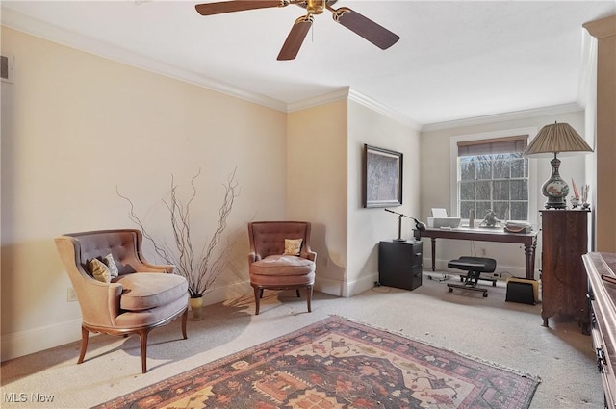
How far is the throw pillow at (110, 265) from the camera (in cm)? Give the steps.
Edges: (106, 254), (116, 277)
True size ≈ 19.3 cm
Size in pixels = √((116 − 106)² + (277 − 254)²) = 25 px
Focal length ≈ 320 px
Depth = focal length × true size / size in pixels = 320 × 19.3 / 25 = 247.0 cm
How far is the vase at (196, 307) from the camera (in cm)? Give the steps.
Edges: (196, 297), (196, 320)
True size ≈ 22.0 cm
Size in pixels = 320 − 297 = 23 px
Depth = focal length × true size / size in pixels = 320 × 22.0 / 23 = 306.1 cm
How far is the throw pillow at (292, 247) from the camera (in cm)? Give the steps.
Edges: (284, 247), (301, 247)
True size ≈ 20.4 cm
Size in pixels = 301 − 284 = 17 px
Depth = focal length × true size / size in pixels = 320 × 20.4 / 17 = 384.0 cm
